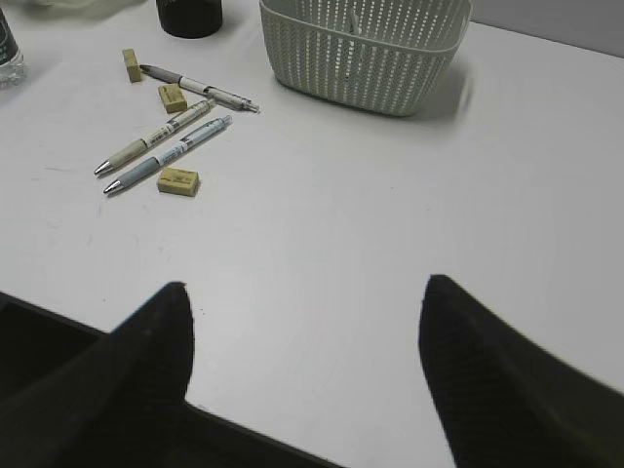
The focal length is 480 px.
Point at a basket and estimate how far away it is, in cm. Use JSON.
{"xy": [367, 44], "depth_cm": 44.8}
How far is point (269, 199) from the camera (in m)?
0.43
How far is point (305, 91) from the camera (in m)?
0.52
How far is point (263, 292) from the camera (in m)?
0.38
